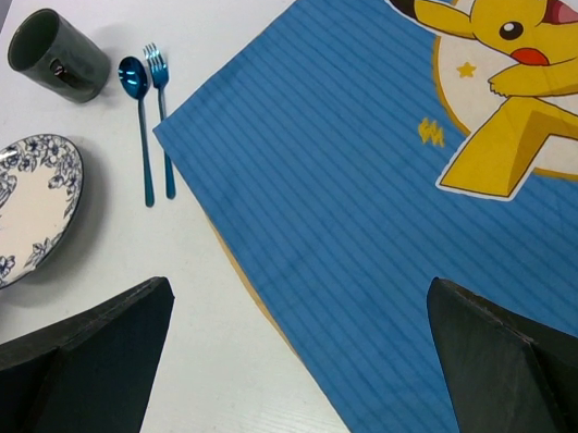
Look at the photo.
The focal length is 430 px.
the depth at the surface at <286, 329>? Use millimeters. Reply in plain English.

Relative to the camera, the surface at <286, 329> sits at a depth of 370 millimeters.

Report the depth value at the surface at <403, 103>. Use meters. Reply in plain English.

The camera sees the surface at <403, 103> at a depth of 0.395 meters.

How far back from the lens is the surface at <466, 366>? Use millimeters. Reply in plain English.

The depth of the surface at <466, 366> is 111 millimeters.

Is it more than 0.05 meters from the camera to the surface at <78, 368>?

Yes.

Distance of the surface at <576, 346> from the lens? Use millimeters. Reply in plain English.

Relative to the camera, the surface at <576, 346> sits at a depth of 82 millimeters.

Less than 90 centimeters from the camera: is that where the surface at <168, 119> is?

Yes.

